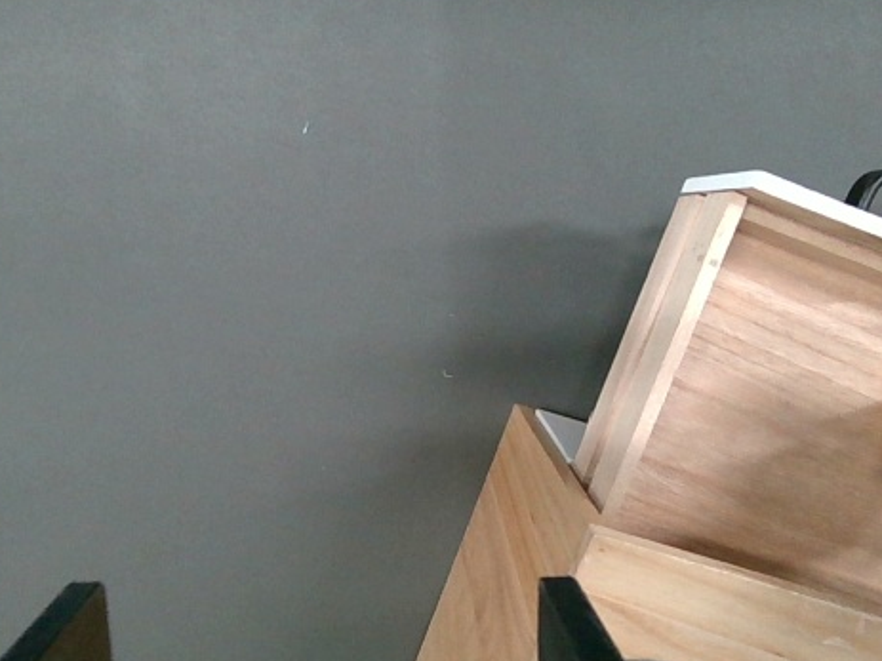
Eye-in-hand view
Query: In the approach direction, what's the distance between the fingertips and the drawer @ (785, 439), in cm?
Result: 27.5 cm
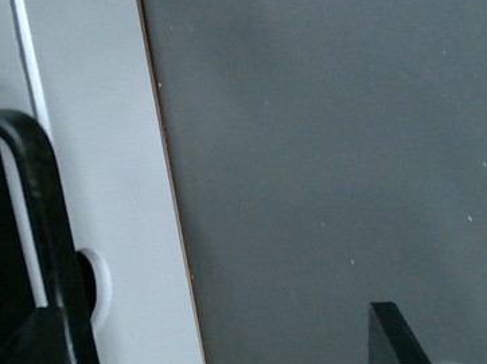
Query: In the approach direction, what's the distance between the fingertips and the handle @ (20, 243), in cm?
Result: 3.7 cm
